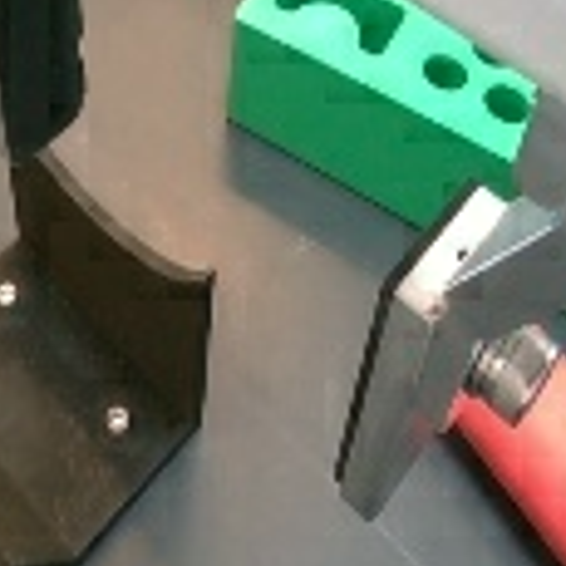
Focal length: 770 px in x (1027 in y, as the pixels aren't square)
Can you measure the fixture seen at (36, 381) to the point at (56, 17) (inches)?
7.4

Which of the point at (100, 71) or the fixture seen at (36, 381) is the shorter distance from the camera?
fixture seen at (36, 381)

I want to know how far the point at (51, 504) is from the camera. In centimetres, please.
30.2

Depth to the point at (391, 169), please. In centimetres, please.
41.4

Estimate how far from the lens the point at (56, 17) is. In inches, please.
6.7

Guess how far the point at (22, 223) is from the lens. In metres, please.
0.363

